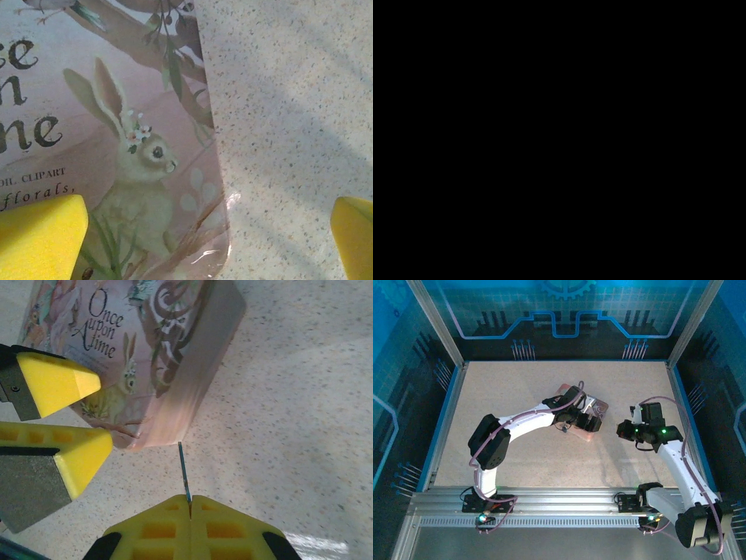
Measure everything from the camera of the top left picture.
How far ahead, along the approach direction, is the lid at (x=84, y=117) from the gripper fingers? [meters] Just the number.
0.022
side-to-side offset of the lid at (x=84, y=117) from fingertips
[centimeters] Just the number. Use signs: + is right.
-4.6
